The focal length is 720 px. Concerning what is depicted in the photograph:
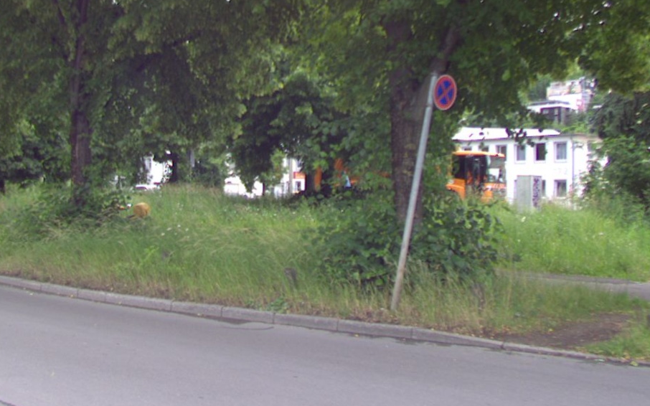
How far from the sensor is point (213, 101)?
17886mm

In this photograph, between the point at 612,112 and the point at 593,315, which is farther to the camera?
the point at 612,112

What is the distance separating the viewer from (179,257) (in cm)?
1121

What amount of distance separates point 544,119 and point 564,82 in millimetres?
4419

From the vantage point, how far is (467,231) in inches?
410

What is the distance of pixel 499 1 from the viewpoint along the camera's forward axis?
10.6 m

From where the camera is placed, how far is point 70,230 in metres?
13.3

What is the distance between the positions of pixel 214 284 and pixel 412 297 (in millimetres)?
2850

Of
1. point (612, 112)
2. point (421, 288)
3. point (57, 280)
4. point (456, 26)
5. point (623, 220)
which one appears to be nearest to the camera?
point (421, 288)

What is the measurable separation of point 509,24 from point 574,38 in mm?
993

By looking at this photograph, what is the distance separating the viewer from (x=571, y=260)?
15.0 metres

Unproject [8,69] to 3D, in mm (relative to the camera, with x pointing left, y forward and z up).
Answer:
(7272, 15486, 3012)

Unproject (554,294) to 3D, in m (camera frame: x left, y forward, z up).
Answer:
(-2.99, 10.43, -1.18)

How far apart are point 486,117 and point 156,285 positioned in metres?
5.43

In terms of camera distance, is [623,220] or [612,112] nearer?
[623,220]

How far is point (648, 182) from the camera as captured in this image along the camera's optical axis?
962 inches

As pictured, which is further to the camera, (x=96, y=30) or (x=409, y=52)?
(x=96, y=30)

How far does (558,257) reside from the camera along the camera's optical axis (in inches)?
625

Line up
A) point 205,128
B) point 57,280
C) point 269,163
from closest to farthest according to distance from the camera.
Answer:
point 57,280 < point 205,128 < point 269,163

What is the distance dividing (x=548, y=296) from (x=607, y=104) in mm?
18588

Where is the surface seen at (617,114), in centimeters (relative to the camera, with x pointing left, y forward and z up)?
(-904, 2480, 278)

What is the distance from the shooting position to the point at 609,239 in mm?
18714

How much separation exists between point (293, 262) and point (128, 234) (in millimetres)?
3842
